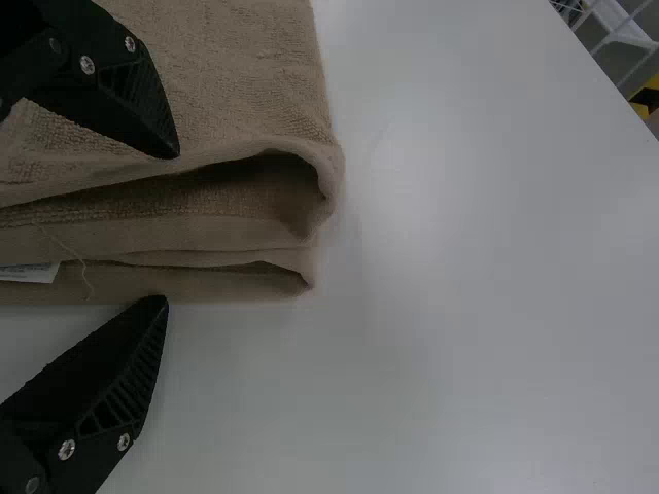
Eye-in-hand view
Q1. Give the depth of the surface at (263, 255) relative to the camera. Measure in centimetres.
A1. About 18.6 cm from the camera.

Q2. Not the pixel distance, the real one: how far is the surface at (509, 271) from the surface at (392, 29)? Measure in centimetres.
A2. Estimated: 24.8 cm.

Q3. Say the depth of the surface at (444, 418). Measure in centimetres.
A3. I'd say 19.0 cm.

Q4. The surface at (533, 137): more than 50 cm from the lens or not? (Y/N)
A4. N

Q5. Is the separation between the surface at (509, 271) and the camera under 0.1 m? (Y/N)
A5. N

